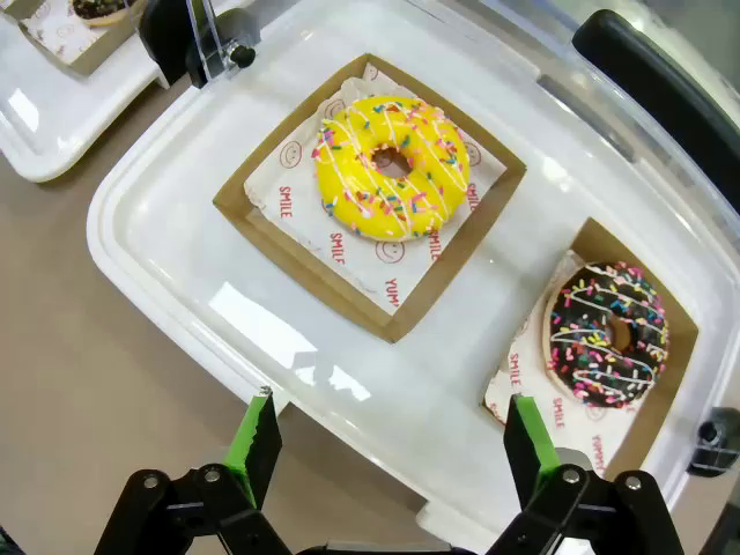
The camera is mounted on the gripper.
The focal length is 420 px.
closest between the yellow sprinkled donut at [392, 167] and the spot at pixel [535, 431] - the spot at pixel [535, 431]
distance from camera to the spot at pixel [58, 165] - 22.5 centimeters
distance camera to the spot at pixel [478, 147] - 25.7 centimeters
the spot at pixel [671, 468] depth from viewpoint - 24.3 centimeters
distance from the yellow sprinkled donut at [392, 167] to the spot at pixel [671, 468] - 30.2 centimeters
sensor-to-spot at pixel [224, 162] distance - 24.9 centimeters
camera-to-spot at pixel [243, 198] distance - 23.5 centimeters
